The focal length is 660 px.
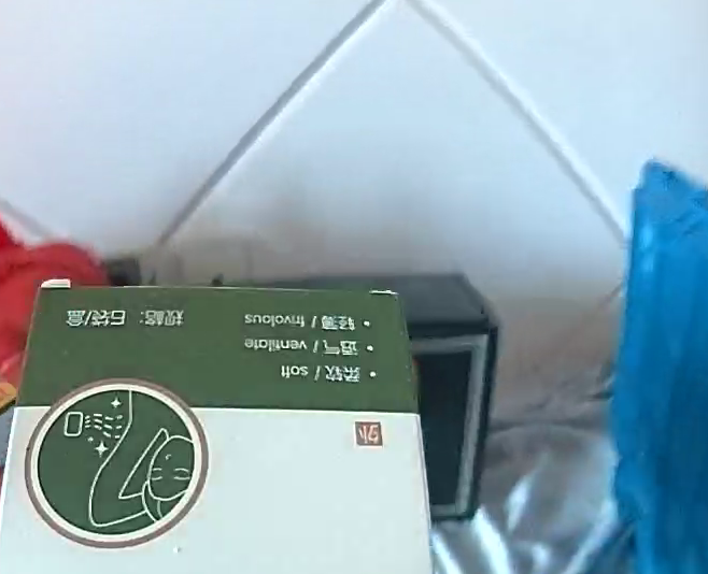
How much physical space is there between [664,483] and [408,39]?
0.462 m

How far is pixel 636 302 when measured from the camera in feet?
1.378

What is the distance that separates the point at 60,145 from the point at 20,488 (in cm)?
58.2

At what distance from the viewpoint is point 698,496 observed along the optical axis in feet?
0.955

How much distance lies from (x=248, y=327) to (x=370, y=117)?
21.88 inches

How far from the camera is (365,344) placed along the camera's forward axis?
0.405 ft

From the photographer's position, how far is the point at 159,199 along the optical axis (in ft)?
2.095

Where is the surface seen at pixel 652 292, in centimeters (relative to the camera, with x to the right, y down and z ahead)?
(18.6, -0.6, 38.7)

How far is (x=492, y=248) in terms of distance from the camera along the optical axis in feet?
2.348

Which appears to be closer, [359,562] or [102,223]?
[359,562]

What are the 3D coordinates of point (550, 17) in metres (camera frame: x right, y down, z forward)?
(0.212, -0.286, 0.636)

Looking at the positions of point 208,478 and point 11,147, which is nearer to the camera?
point 208,478

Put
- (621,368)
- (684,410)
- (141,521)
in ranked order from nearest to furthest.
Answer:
1. (141,521)
2. (684,410)
3. (621,368)

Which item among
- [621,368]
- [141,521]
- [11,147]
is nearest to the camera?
[141,521]

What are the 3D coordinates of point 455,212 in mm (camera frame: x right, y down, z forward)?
(107, -80, 695)

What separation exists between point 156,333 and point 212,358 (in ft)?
0.038

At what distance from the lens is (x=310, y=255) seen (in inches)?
27.00

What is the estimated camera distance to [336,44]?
2.021ft

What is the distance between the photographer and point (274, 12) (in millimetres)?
596

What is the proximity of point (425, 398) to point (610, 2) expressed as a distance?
0.486 metres

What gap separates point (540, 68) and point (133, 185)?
0.430 meters

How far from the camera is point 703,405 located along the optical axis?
0.301 meters

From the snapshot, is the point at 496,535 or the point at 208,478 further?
the point at 496,535
